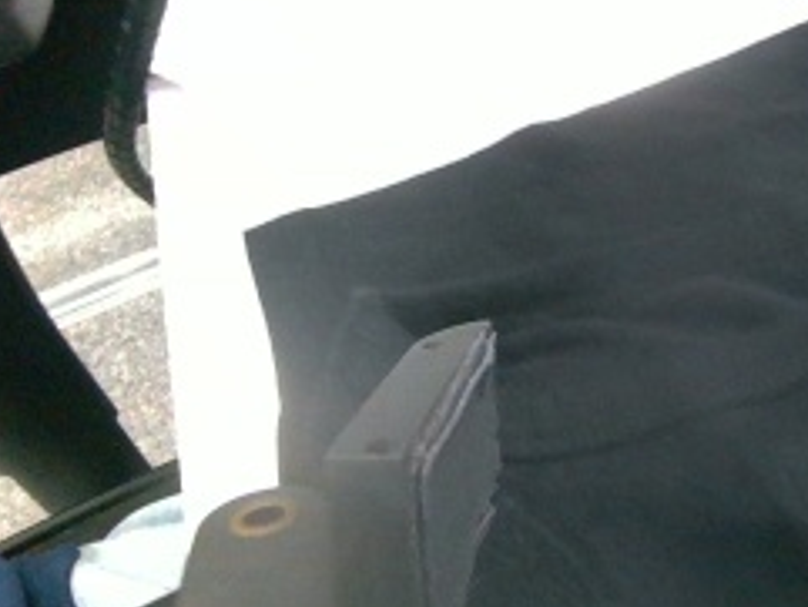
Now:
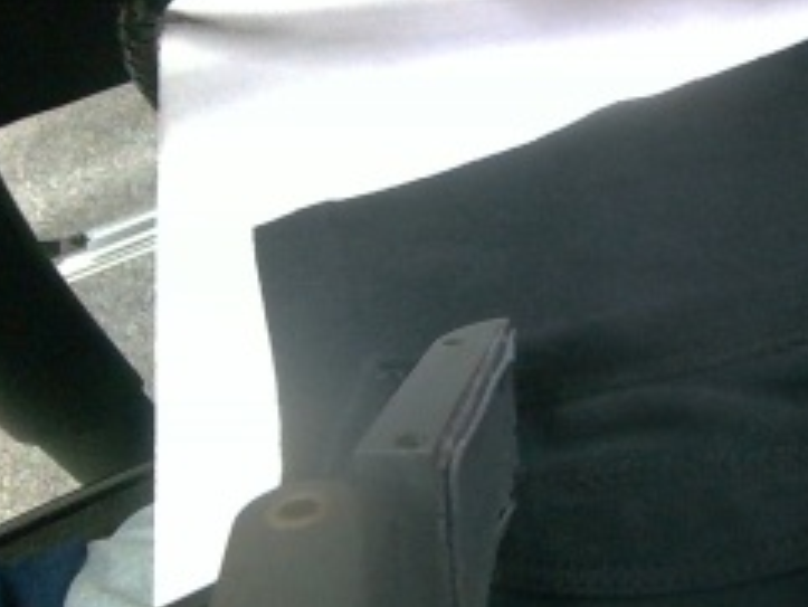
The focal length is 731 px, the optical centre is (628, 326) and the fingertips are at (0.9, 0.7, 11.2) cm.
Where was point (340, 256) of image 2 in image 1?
[324, 258]
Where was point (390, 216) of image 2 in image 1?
[365, 220]
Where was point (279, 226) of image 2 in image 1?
[266, 231]
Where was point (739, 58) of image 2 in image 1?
[625, 90]
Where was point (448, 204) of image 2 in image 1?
[416, 208]
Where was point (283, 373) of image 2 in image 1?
[281, 369]
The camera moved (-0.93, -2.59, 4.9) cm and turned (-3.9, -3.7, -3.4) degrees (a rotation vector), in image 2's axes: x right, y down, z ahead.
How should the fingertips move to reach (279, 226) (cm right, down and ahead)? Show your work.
In image 1: (266, 231)
Lens distortion: small
Without the rotation = (266, 231) rotated by (3.9, 3.7, 3.4) degrees = (327, 164)
Parallax in y = 164 − 226 = -62 px
Pixels from centre = 164 − 326 = -162 px
Depth = (focal length × move down − pixels from centre × move ahead) ÷ parallax = (731 × (-2.59) − (-162) × 4.9) ÷ (-62) = (-1893.29 − (-793.8)) ÷ (-62) = -1099.49 ÷ (-62) = 17.7 cm
Right of the camera = (x − centre x) × depth ÷ focal length = (279 − 628) × 17.7 ÷ 731 = -8.5 cm
Down from the camera = (y − centre y) × depth ÷ focal length = (226 − 326) × 17.7 ÷ 731 = -2.4 cm
From the fingertips = (right, down, depth) − fingertips = (-8.5, -2.4, 17.7) − (0.9, 0.7, 11.2) = (-9.4, -3.1, 6.5) cm
Would closing now pinch that exact spot? no
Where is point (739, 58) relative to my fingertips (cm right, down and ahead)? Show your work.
In image 1: (625, 90)
Lens distortion: small
Without the rotation = (625, 90) rotated by (3.9, 3.7, 3.4) degrees = (689, 35)
Parallax in x = 689 − 739 = -50 px
Pixels from centre = 689 − 628 = 61 px
Depth = (focal length × move right − pixels from centre × move ahead) ÷ parallax = (731 × (-0.93) − 61 × 4.9) ÷ (-50) = (-679.83 − 298.9) ÷ (-50) = -978.73 ÷ (-50) = 19.6 cm
Right of the camera = (x − centre x) × depth ÷ focal length = (739 − 628) × 19.6 ÷ 731 = 3.0 cm
Down from the camera = (y − centre y) × depth ÷ focal length = (58 − 326) × 19.6 ÷ 731 = -7.2 cm
From the fingertips = (right, down, depth) − fingertips = (3.0, -7.2, 19.6) − (0.9, 0.7, 11.2) = (2.1, -7.9, 8.4) cm
Would closing now pinch that exact spot? no
